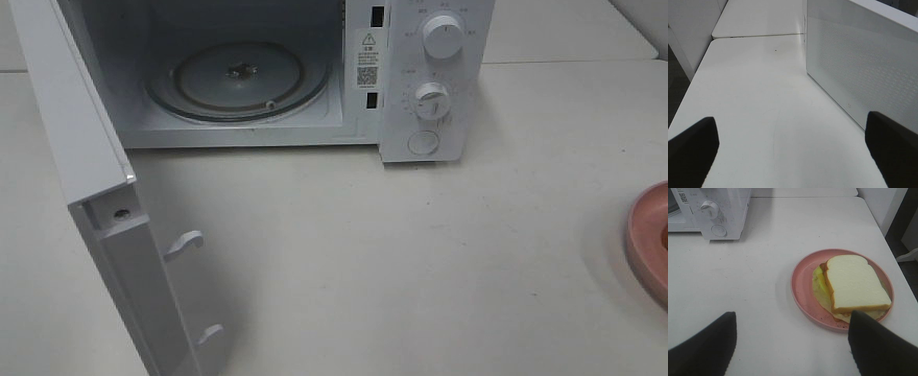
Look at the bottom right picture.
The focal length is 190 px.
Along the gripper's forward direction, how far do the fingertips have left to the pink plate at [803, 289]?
28.3 cm
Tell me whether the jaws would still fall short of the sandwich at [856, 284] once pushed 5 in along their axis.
Yes
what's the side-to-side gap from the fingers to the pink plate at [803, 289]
Right by 2.8 cm
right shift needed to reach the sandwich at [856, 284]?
Yes
